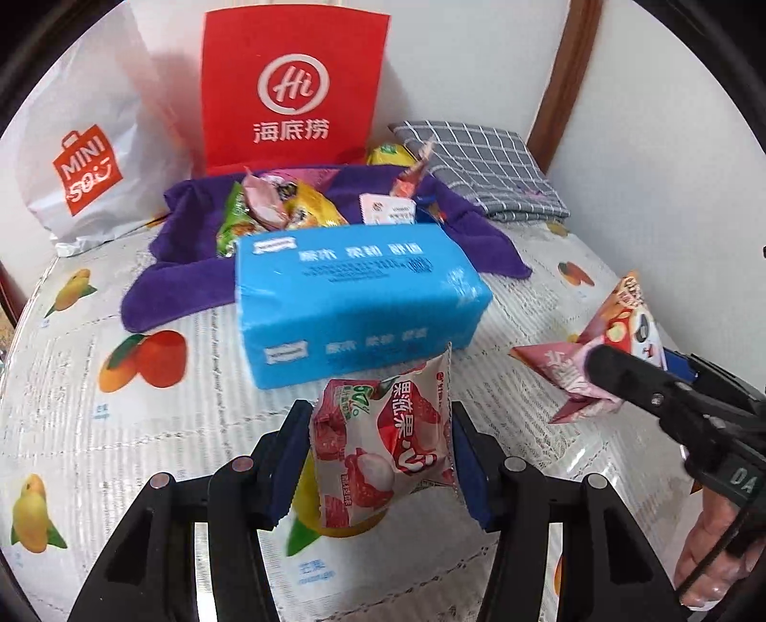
Cutting away the image from the top down, is the lychee packet at (378, 435) gone before the blue tissue pack?
[A] yes
[B] no
B
With a dark bar growing down from the image's top, would the blue tissue pack stay uncovered longer than the lychee packet at (378, 435)?
[A] no
[B] yes
A
